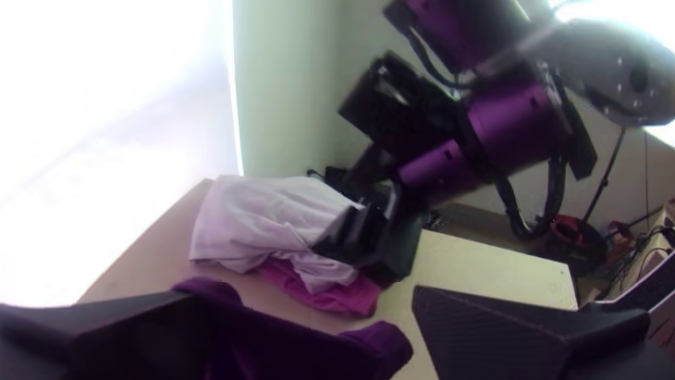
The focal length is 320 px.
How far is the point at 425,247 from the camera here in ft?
1.657

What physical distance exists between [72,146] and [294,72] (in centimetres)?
93.2

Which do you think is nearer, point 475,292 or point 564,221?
point 475,292

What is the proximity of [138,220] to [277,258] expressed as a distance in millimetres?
468

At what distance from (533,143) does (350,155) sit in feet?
6.292

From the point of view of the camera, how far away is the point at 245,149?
41.43 inches

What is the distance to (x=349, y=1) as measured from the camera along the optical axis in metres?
1.474

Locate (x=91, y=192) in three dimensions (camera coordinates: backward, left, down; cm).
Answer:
(-52.0, 51.0, -0.4)

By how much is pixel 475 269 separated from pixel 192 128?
74.8 centimetres

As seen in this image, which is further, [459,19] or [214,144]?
[214,144]

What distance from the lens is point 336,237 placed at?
0.188 metres

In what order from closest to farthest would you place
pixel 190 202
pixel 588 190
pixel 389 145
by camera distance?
1. pixel 389 145
2. pixel 190 202
3. pixel 588 190

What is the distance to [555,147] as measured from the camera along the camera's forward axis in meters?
0.151

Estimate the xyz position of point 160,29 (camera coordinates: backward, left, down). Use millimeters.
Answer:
(-578, 392, -375)

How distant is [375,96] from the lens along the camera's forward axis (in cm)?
17.2

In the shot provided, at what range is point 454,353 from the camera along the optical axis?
77 mm

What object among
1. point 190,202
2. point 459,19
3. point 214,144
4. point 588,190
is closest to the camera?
point 459,19

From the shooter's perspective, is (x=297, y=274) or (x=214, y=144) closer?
(x=297, y=274)

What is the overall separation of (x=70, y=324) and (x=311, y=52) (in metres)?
1.431

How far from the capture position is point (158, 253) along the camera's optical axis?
453 mm

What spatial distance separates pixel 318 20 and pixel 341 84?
505mm

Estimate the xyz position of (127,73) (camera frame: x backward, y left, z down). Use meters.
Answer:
(-0.540, 0.440, -0.258)

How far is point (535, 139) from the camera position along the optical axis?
152 millimetres
